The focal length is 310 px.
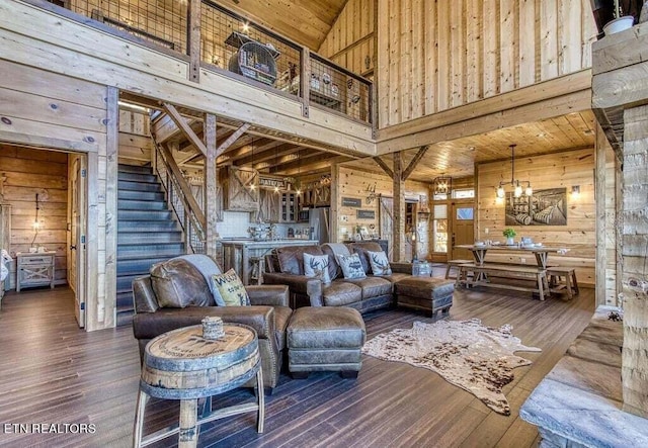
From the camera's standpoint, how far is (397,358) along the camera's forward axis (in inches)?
118

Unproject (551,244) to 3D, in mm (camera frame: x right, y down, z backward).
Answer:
(5267, 469, -7254)

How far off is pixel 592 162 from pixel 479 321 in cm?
514

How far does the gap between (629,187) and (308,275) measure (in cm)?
356

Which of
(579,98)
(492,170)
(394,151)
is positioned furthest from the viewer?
(492,170)

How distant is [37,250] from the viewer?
612 cm

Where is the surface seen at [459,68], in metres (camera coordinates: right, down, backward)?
(2.41, -2.78, -5.58)

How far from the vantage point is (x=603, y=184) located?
175 inches

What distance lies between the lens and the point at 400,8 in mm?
6516

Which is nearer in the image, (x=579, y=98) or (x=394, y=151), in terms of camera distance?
(x=579, y=98)

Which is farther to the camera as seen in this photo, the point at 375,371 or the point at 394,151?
the point at 394,151

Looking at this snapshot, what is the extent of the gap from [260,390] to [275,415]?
0.96ft

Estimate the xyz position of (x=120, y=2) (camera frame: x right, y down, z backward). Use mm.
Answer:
(-4476, -4889, -6902)

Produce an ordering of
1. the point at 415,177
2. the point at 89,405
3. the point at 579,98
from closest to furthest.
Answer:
the point at 89,405, the point at 579,98, the point at 415,177

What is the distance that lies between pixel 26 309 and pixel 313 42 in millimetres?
9101

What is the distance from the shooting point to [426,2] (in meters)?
6.00

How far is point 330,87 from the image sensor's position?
299 inches

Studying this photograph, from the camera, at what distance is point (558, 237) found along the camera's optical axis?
716 cm

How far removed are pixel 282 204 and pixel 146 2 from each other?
5790mm

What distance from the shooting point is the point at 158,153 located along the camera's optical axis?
21.9 feet

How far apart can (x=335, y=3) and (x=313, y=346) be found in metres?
9.35

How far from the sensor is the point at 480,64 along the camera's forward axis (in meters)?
5.34

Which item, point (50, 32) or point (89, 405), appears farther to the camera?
point (50, 32)
